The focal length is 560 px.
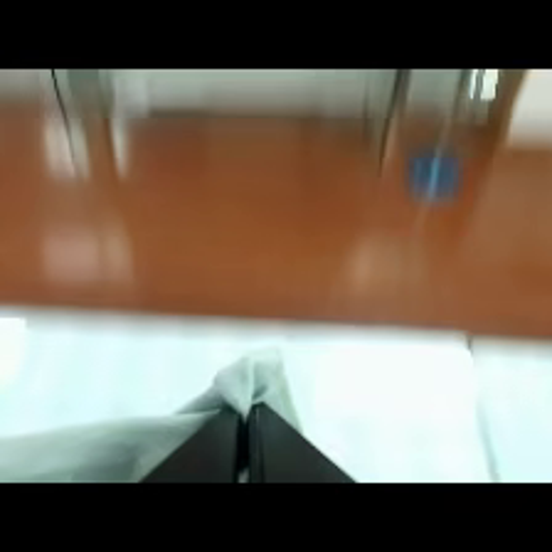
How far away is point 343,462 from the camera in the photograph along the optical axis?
0.69m

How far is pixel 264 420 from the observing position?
176 mm
